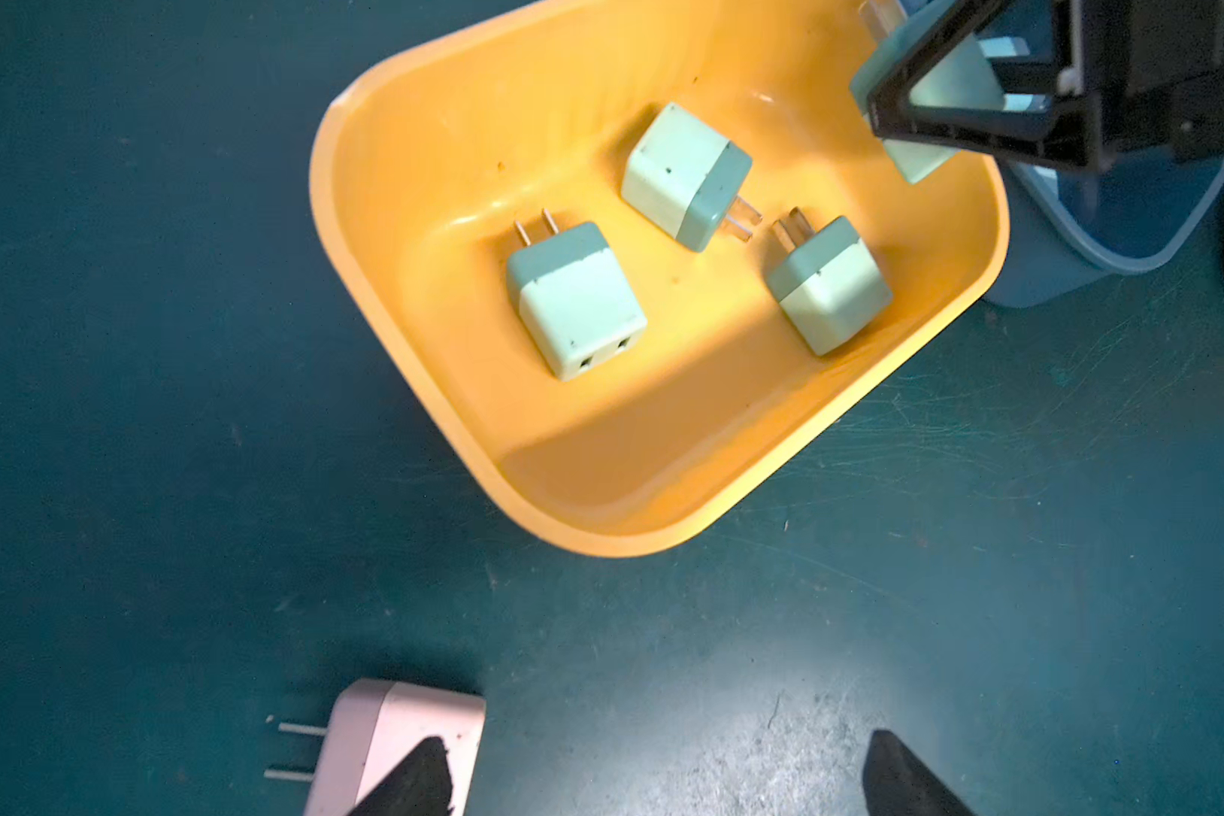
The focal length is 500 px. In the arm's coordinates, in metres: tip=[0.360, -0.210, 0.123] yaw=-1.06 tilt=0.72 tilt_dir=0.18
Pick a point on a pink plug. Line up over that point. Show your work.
Pink plug: pixel (396, 717)
Where the gripper would land: (584, 639)
Gap right in the image: about -0.060 m
Gap up in the image: about -0.016 m
Image right, in the arm's axes = (cos(yaw), sin(yaw)) = (cos(-1.06), sin(-1.06)) = (0.489, -0.872)
Image up, in the arm's axes = (-sin(yaw), cos(yaw)) = (0.872, 0.489)
Move = gap right * image right + gap up * image up = -0.060 * (0.489, -0.872) + (-0.016) * (0.872, 0.489) = (-0.043, 0.044) m
Target = tip + move = (0.360, -0.210) + (-0.043, 0.044) = (0.317, -0.166) m
Length of the move = sqrt((-0.043)^2 + 0.044^2) = 0.062 m
Already lined up (within 0.02 m)? 0.062 >= 0.02, so no
